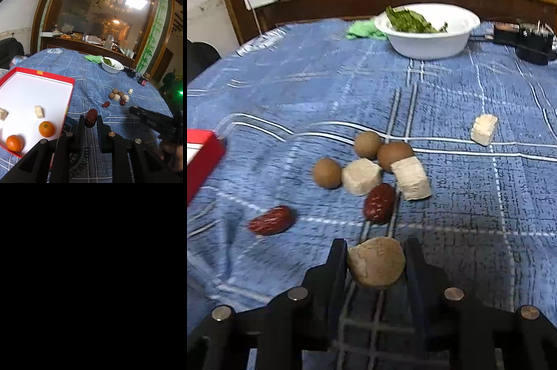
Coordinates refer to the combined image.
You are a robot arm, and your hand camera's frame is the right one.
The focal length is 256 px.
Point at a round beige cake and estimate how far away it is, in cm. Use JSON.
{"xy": [376, 261], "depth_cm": 10.4}
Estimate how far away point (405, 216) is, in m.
0.15
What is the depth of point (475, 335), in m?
0.06
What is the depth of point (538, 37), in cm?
25.0
